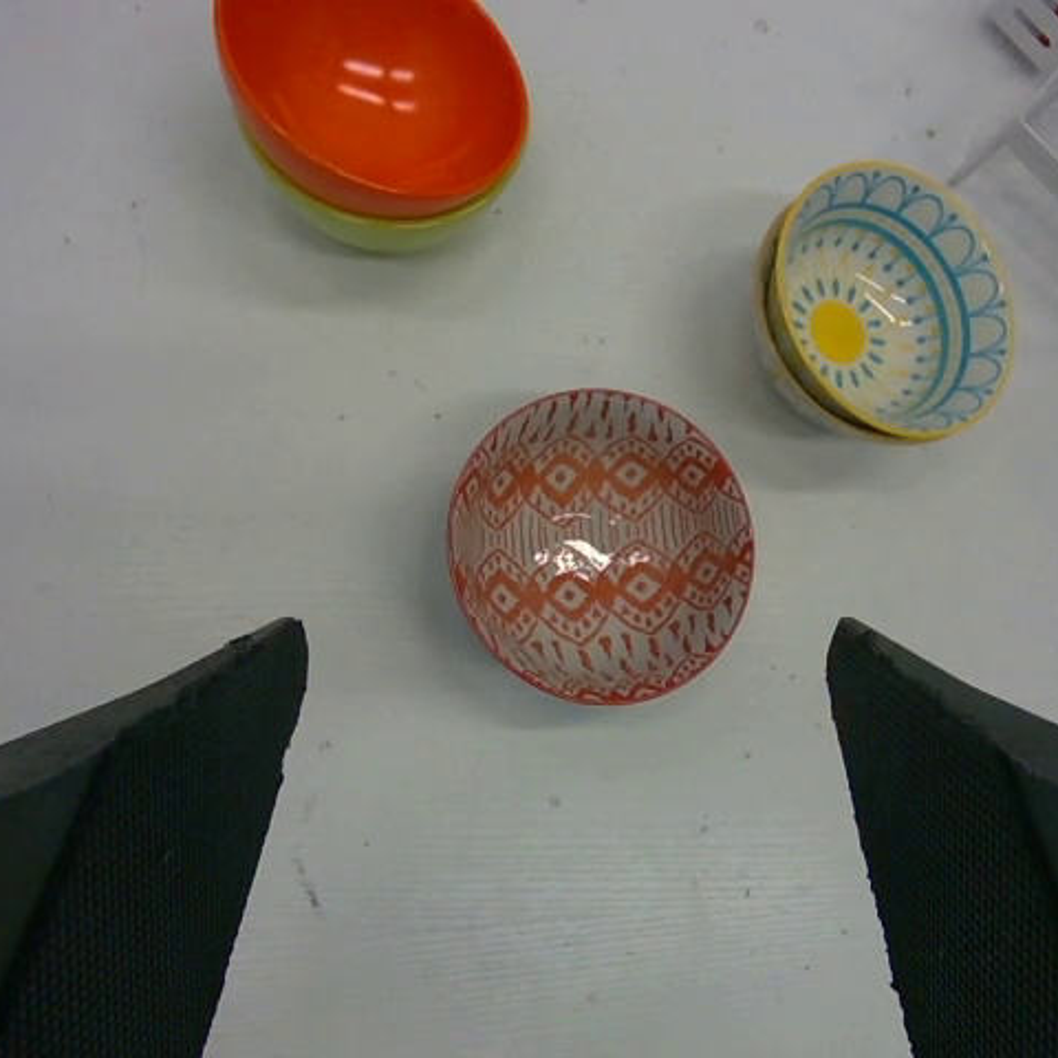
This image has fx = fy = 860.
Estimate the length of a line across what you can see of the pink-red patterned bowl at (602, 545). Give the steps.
Actual size ≈ 11.7 cm
Edge pixels: (600, 391), (600, 704)
Apparent size = 704 - 391 = 313 px
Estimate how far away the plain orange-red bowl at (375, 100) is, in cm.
32.2
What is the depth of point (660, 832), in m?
0.354
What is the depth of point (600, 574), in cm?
35.9
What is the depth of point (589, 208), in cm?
40.2
